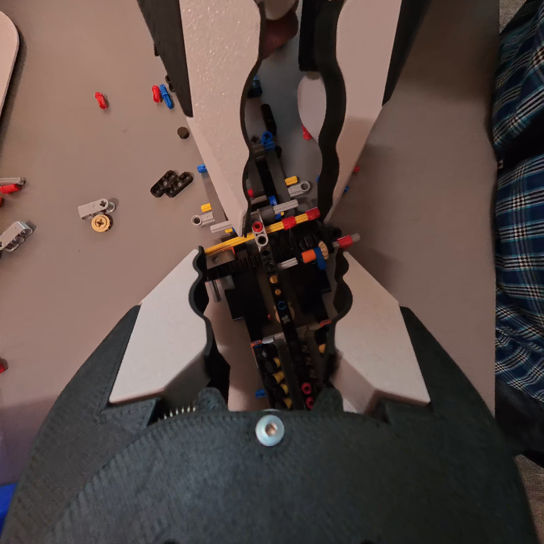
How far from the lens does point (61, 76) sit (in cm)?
17.5

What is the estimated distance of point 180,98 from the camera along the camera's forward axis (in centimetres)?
8.3

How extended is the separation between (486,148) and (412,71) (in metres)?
0.084

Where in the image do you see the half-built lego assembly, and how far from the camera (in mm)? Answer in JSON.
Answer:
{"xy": [244, 294], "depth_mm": 155}

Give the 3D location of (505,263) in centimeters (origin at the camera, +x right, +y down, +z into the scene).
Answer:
(16.2, -0.6, 15.9)

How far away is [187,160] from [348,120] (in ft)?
0.402

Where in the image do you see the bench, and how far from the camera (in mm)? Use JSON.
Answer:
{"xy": [88, 294], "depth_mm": 165}

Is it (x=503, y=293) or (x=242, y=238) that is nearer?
(x=242, y=238)

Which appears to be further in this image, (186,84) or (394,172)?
(394,172)

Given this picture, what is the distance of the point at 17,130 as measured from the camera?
172mm

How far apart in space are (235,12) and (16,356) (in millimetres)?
237

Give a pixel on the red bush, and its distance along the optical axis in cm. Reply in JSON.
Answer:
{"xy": [345, 241], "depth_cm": 14.3}

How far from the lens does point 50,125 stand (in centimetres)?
17.3

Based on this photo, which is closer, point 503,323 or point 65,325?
point 65,325

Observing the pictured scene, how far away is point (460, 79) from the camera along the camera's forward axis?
0.182 metres

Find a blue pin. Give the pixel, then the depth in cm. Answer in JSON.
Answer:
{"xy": [167, 99], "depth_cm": 17.1}

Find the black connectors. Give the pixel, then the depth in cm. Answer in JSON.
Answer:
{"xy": [172, 184], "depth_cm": 16.7}

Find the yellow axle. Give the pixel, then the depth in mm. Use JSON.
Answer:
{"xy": [229, 242], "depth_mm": 144}

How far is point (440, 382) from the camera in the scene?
0.205 feet

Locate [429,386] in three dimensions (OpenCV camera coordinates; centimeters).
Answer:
(4.3, 3.1, 6.2)

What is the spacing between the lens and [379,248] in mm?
172

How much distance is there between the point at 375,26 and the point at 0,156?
10.06 inches

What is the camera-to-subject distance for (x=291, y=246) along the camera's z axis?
14.7 cm
